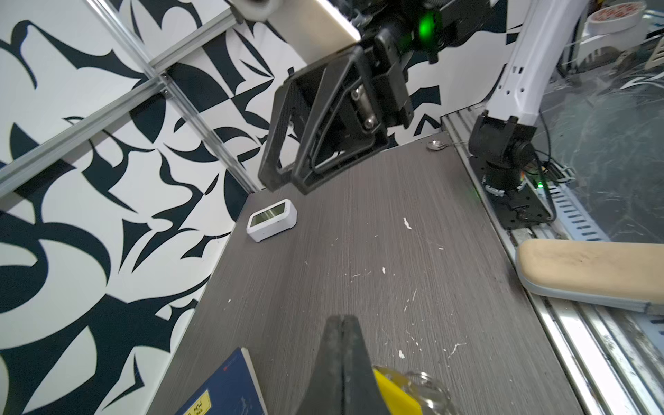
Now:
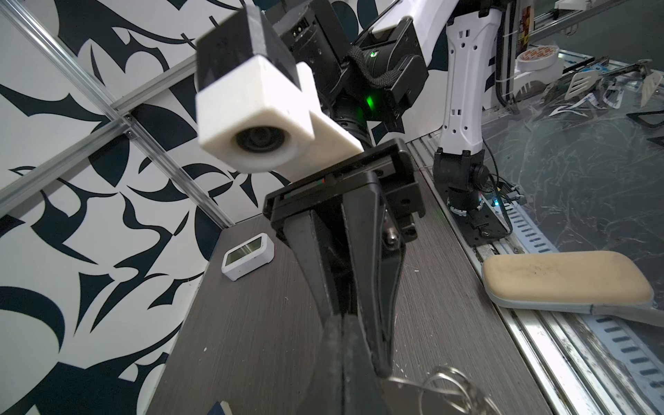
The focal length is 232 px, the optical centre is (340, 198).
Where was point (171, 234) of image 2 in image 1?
[202, 194]
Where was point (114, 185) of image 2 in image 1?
[152, 141]
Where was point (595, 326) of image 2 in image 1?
[648, 327]
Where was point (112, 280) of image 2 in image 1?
[150, 229]
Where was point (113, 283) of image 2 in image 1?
[151, 232]
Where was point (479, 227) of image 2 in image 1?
[517, 209]
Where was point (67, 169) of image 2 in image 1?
[110, 122]
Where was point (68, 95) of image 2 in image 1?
[112, 51]
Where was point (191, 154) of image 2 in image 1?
[222, 116]
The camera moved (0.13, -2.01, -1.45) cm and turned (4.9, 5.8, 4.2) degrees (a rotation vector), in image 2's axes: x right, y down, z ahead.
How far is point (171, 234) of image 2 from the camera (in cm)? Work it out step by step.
Same point in image 1: (202, 194)
Lens distortion: small
With the camera's turn undone = (202, 194) rotated by (-4.9, -5.8, -4.2) degrees = (168, 226)
Shift in y = 226 - 234 = -8 px, too small to triangulate
Depth by eye ~ 70.2 cm
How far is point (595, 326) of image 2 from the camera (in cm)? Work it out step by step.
Same point in image 1: (648, 327)
Lens distortion: small, but non-square pixels can throw off triangulation
Depth by eye ~ 30.8 cm
